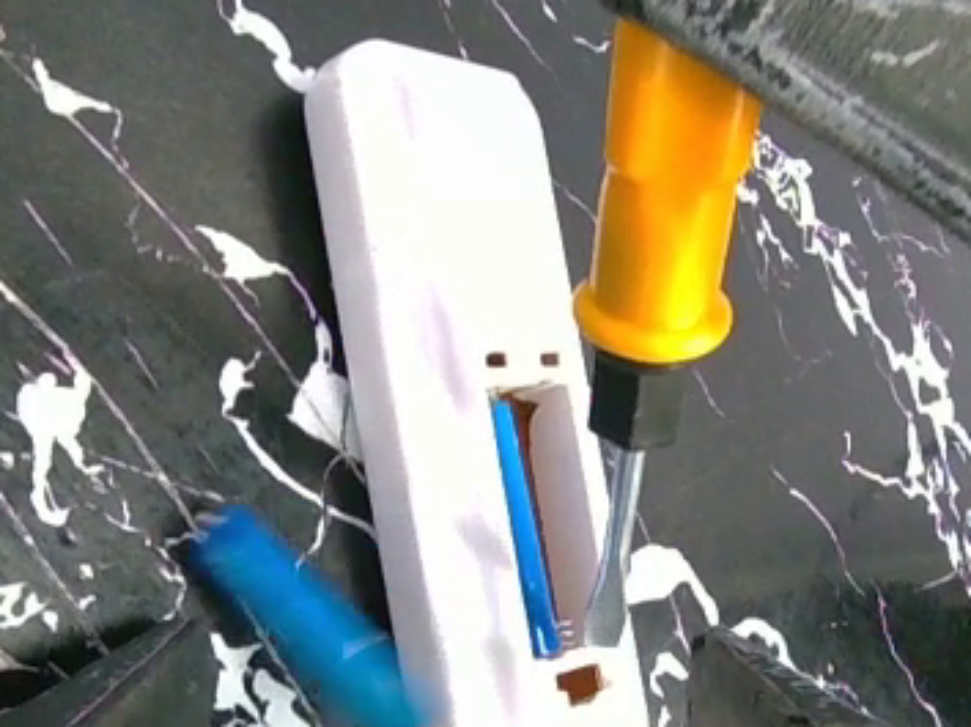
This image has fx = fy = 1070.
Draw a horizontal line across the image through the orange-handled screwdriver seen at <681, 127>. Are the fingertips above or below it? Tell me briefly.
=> The fingertips appear below the orange-handled screwdriver seen at <681, 127> in the image.
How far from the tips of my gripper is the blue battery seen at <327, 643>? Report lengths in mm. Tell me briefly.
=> About 22 millimeters.
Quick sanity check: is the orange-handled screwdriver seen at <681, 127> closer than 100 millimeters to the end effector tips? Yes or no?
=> yes
